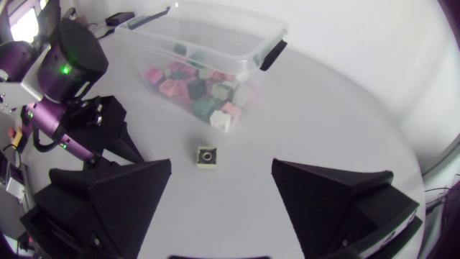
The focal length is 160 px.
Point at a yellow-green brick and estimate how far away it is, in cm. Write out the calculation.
Location: (208, 156)
Edge pixels: (196, 157), (216, 157)
Span in the image = 216 − 196 = 20 px
Physical span ≈ 3.3 cm
Distance = focal length × physical span ÷ span in the image = 160 × 3.3 ÷ 20 = 26.4 cm
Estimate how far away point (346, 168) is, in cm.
26.2
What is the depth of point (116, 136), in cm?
13.9
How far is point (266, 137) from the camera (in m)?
0.304
